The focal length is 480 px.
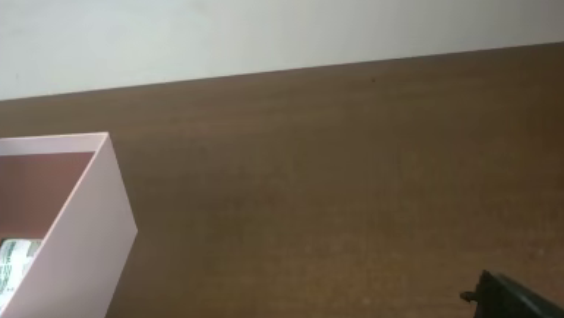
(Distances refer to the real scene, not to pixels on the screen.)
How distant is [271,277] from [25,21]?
47.4cm

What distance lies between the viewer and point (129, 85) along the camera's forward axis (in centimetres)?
62.3

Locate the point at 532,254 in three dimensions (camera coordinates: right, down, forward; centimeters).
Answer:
(15.9, 6.1, 33.7)

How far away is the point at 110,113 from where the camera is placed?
560 millimetres

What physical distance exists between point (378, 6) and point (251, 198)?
0.321m

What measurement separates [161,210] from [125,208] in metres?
0.049

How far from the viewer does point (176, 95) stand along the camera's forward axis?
0.585 meters

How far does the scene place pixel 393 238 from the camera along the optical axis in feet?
1.166

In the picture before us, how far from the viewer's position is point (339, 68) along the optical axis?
2.020ft

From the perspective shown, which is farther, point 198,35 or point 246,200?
point 198,35

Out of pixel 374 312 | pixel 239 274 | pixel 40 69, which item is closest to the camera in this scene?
pixel 374 312

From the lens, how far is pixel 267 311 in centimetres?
30.6

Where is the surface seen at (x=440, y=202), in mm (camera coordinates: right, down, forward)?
(117, 33, 384)

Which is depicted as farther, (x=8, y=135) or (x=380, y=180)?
(x=8, y=135)

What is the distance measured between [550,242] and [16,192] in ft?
1.259

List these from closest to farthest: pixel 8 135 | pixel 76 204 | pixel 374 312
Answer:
pixel 76 204, pixel 374 312, pixel 8 135

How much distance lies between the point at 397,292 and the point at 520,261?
0.271 feet

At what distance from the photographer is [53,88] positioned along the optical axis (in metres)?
0.616

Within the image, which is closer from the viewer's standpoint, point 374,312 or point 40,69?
point 374,312

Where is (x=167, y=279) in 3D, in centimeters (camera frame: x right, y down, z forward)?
(-8.1, 8.5, 33.1)

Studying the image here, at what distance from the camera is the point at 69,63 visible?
1.967 ft

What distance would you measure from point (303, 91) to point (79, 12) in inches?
11.77

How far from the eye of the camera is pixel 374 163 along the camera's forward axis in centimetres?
43.5
